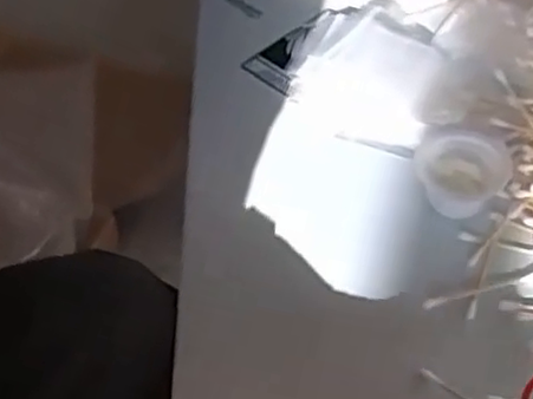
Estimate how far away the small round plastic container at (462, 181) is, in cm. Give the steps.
Opposite edges: (415, 168), (512, 168)
Physical size ≈ 5.7 cm
Size in the image = 512 − 415 = 97 px
Focal length ≈ 780 px
Depth = focal length × physical size / size in the image = 780 × 5.7 / 97 = 45.8 cm
